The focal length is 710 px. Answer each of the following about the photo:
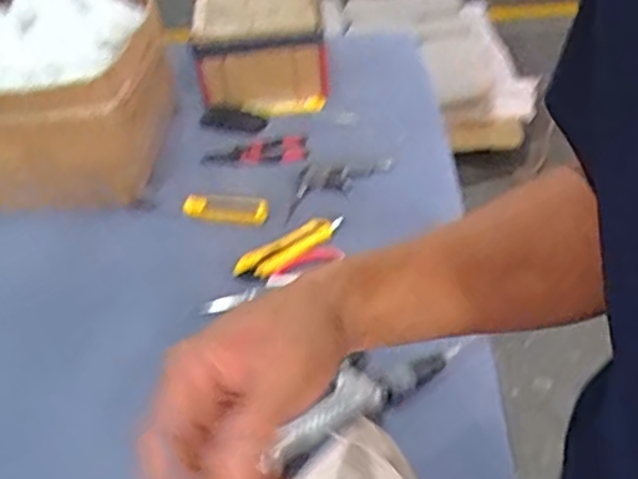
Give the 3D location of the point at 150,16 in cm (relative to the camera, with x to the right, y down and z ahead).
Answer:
(-23.1, -30.4, 96.5)

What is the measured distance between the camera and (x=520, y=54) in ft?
8.917

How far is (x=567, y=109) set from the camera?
1.367ft

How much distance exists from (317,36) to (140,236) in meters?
0.424

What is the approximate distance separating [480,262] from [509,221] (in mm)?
39

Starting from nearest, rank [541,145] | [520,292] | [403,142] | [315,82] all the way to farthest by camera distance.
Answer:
1. [520,292]
2. [403,142]
3. [315,82]
4. [541,145]

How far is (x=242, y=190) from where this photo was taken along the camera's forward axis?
96.2cm

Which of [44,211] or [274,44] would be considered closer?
[44,211]

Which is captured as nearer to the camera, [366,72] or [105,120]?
[105,120]

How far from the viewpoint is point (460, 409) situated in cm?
69.9

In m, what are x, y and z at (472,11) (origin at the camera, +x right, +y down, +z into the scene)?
(0.581, -0.859, 2.704)

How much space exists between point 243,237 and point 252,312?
2.000 feet

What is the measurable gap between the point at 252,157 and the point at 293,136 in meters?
0.078

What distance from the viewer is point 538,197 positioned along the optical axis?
0.428m

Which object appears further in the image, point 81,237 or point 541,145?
point 541,145

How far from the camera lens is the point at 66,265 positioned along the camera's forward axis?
853 mm

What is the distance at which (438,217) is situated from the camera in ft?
3.165

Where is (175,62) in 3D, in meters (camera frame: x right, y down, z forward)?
(-0.213, -0.261, 1.047)

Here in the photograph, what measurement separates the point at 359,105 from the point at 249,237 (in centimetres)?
33.6

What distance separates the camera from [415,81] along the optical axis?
118.7cm

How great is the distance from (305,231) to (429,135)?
27.3 cm

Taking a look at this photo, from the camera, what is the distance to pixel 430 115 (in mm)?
1092

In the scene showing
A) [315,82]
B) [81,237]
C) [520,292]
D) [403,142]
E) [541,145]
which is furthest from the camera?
[541,145]
